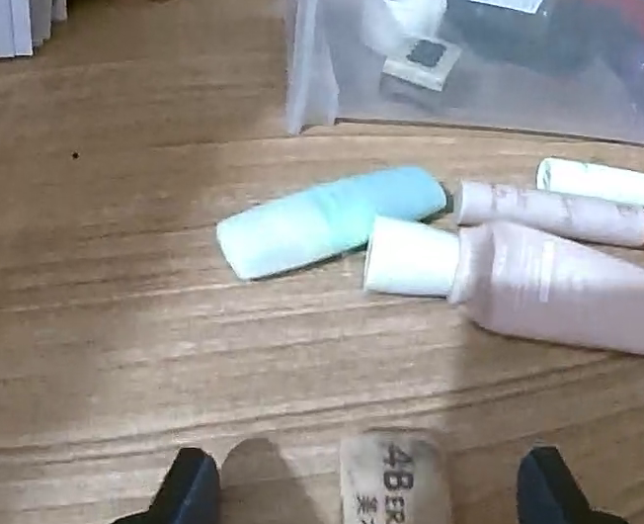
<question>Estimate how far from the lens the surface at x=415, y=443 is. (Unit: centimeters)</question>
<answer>12.8 centimeters.</answer>
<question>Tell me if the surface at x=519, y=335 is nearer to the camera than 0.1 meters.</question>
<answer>no</answer>
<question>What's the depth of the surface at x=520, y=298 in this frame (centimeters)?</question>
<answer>Estimated at 16.4 centimeters.</answer>
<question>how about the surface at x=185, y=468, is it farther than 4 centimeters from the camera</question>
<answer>yes</answer>
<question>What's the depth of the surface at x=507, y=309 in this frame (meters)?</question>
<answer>Looks like 0.163 meters.</answer>
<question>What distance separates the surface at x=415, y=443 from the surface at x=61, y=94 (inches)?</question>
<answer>roughly 8.0 inches</answer>
